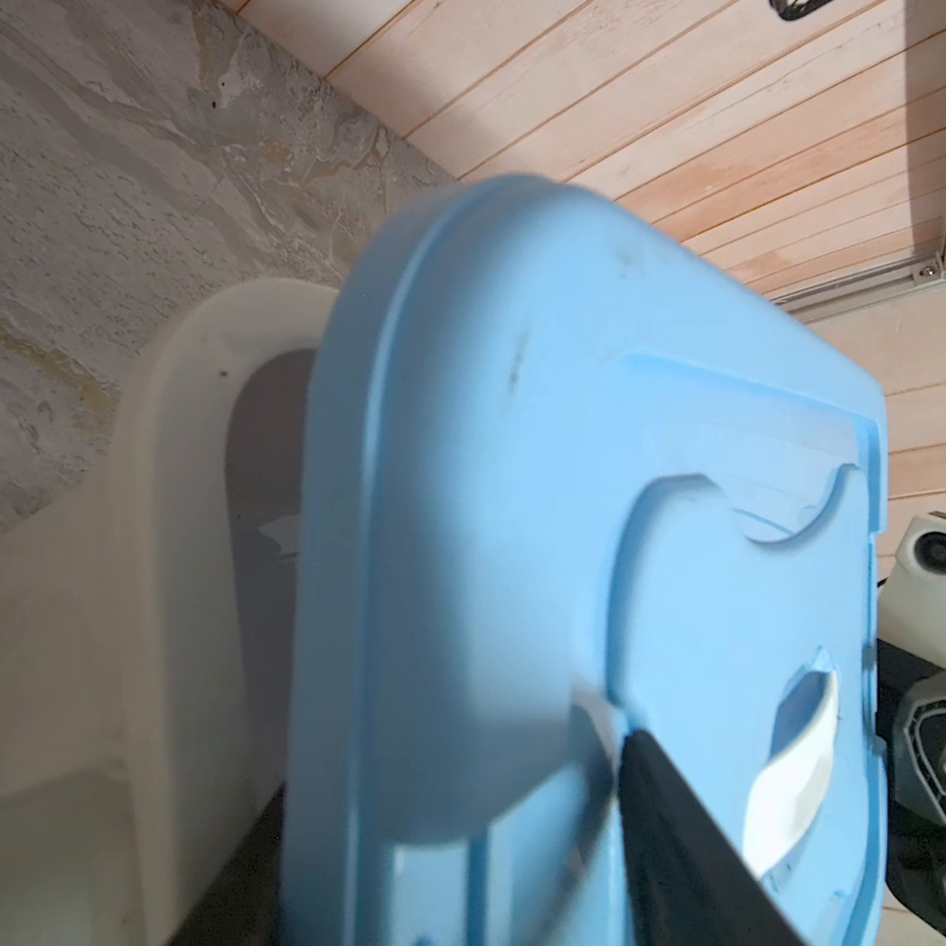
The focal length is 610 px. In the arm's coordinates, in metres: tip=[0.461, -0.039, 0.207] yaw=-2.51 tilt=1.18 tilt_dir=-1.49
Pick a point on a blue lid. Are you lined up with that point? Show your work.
Blue lid: pixel (596, 454)
Spot straight below the gripper: (473, 773)
Gap right in the picture ≈ -0.012 m, after correcting for the viewing angle (in raw pixels, the point is right of the landing spot)
Gap up in the picture ≈ 0.037 m
Picture right, in the arm's axes = (cos(yaw), sin(yaw)) = (cos(-2.51), sin(-2.51)) = (-0.807, -0.590)
Picture up, in the arm's axes = (-sin(yaw), cos(yaw)) = (0.590, -0.807)
Move = gap right × picture right + gap up × picture up = -0.012 × (-0.807, -0.590) + 0.037 × (0.590, -0.807) = (0.032, -0.023) m
Target = tip + move = (0.461, -0.039) + (0.032, -0.023) = (0.493, -0.062) m
Distance to move = √(0.032² + (-0.023)²) = 0.039 m
Lined up (within 0.02 m)? 0.039 ≥ 0.02, so no
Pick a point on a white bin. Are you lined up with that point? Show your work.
White bin: pixel (126, 642)
Spot straight below the gripper: (473, 773)
Gap right in the picture ≈ -0.045 m
Gap up in the picture ≈ 0.015 m
Picture right, in the arm's axes = (cos(yaw), sin(yaw)) = (cos(-2.51), sin(-2.51)) = (-0.807, -0.590)
Picture up, in the arm's axes = (-sin(yaw), cos(yaw)) = (0.590, -0.807)
Move = gap right × picture right + gap up × picture up = -0.045 × (-0.807, -0.590) + 0.015 × (0.590, -0.807) = (0.045, 0.014) m
Target = tip + move = (0.461, -0.039) + (0.045, 0.014) = (0.506, -0.025) m
Distance to move = √(0.045² + 0.014²) = 0.047 m
Lined up (within 0.02 m)? 0.047 ≥ 0.02, so no
